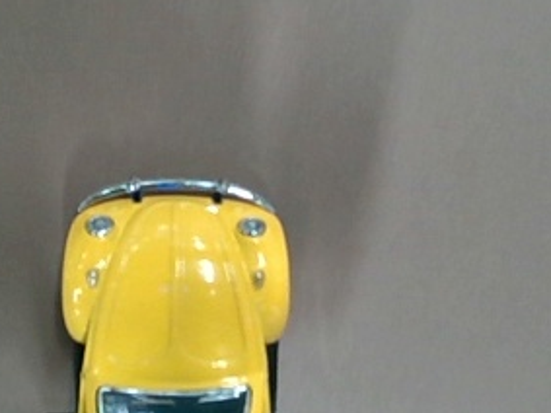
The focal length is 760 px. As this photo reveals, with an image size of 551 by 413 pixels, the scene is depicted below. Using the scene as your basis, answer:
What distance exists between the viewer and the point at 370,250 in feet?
0.564

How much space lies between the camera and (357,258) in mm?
172

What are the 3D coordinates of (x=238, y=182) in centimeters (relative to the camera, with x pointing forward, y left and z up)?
(16.6, 0.8, 0.5)

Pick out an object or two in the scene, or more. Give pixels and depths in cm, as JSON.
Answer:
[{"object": "car", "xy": [172, 396], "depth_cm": 14.0}]

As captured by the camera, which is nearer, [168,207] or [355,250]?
[168,207]

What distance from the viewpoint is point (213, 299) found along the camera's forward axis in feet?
0.469

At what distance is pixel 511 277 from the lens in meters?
0.177

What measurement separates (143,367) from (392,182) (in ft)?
0.224

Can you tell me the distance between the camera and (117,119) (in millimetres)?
160

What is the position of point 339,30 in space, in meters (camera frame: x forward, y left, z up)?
(0.162, -0.014, 0.038)

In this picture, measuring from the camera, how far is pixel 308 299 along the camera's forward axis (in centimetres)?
17.2

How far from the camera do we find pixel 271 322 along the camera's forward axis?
154 mm

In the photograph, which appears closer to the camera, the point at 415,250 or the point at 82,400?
the point at 82,400

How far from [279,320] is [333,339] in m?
0.025

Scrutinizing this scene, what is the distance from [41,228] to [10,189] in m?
0.011

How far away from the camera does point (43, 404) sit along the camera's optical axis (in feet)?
0.557

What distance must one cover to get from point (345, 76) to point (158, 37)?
0.135ft
